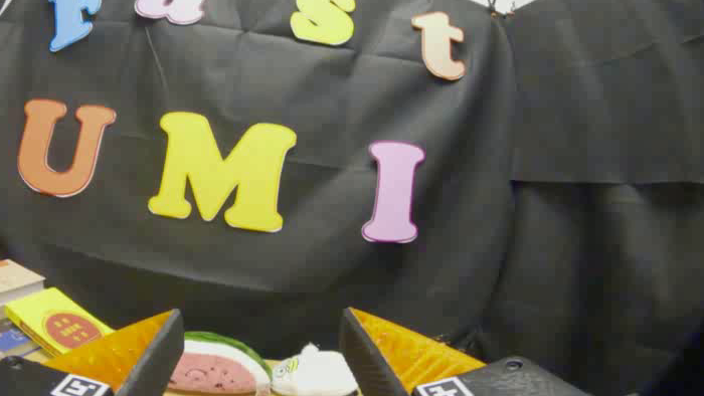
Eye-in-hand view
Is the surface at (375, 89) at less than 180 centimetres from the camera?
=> Yes
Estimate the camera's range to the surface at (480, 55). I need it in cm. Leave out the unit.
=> 98.6
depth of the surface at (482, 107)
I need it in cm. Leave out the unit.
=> 98.5
